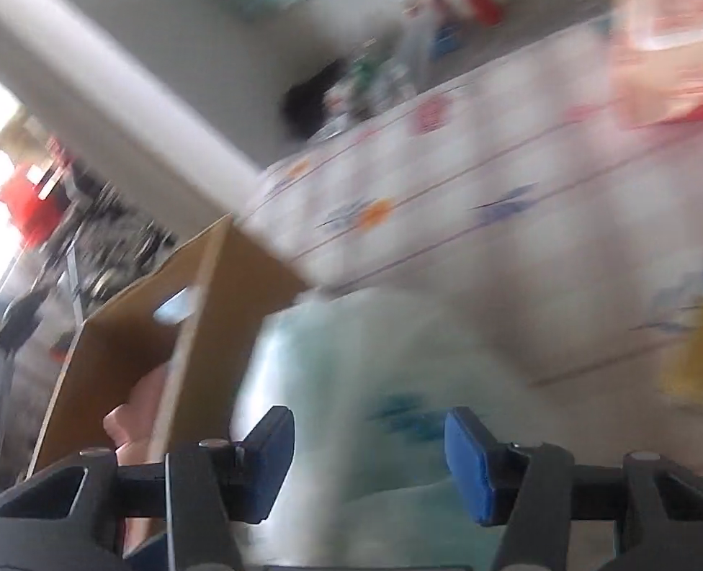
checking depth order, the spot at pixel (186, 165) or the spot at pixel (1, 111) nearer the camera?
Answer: spot at pixel (186, 165)
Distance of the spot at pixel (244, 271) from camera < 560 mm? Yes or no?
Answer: yes
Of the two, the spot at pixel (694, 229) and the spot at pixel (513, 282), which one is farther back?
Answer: spot at pixel (513, 282)
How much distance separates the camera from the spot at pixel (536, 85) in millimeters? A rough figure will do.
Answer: 482
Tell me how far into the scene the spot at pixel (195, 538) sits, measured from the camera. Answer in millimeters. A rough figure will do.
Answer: 64
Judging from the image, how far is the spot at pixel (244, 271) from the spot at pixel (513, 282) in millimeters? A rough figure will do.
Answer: 216
